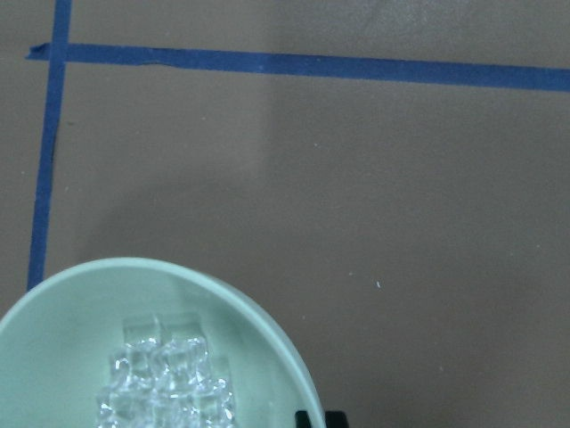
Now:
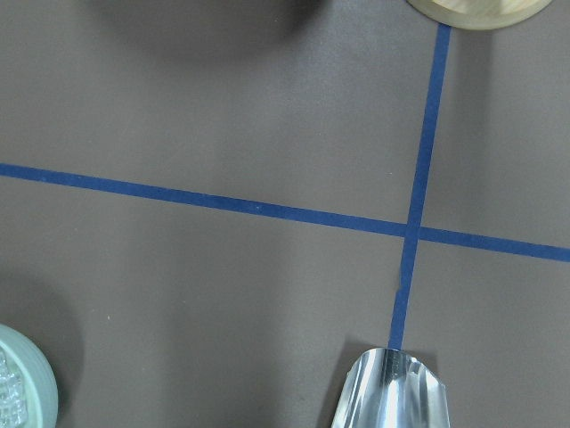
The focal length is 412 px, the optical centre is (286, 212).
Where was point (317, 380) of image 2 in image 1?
out of view
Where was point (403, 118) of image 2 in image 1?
out of view
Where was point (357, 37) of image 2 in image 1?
out of view
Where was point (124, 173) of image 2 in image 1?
[395, 45]
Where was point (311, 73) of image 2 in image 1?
out of view
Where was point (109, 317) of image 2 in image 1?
[380, 284]
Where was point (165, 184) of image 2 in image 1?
[469, 56]
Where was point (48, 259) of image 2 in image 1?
[275, 193]
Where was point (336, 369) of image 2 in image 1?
out of view
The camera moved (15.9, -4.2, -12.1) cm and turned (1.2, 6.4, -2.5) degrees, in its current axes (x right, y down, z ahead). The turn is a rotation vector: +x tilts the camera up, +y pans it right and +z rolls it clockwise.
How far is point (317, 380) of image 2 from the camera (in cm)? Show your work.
Match in image 1: out of view, so can't triangulate
Depth by eye ≈ 31.2 cm
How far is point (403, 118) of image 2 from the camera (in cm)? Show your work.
Match in image 1: out of view, so can't triangulate
Depth by eye ≈ 31.0 cm
